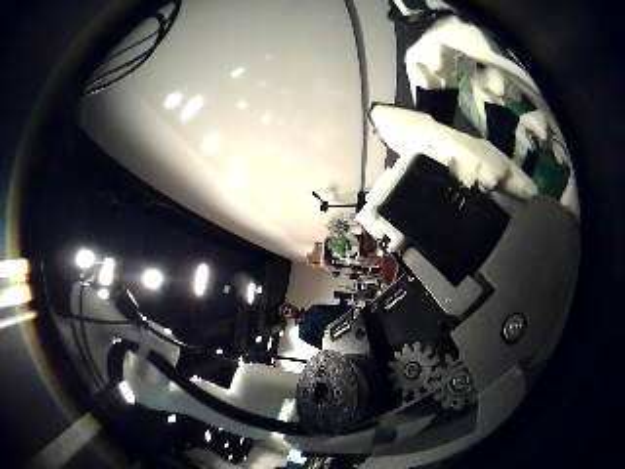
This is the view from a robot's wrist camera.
> What distance is there between the spot at pixel (239, 227) and the spot at pixel (377, 159)? (in feet)
10.1 ft
> How far is the spot at pixel (334, 284) located from the spot at pixel (200, 149)? (in feet)
21.7 ft
> Does the spot at pixel (334, 284) appear closer to the camera than the spot at pixel (239, 227) in this picture? (Y/N)
N
> Depth to the spot at pixel (260, 274), please. (in feet)
17.5 ft
> What distance separates the spot at pixel (284, 346) from the camera? (in feet)
18.6 ft
> Pick the farther one: the spot at pixel (309, 165) or the spot at pixel (377, 159).
the spot at pixel (309, 165)
> Would you say the spot at pixel (200, 149) lies more than 7 ft from where the camera is? (Y/N)
N
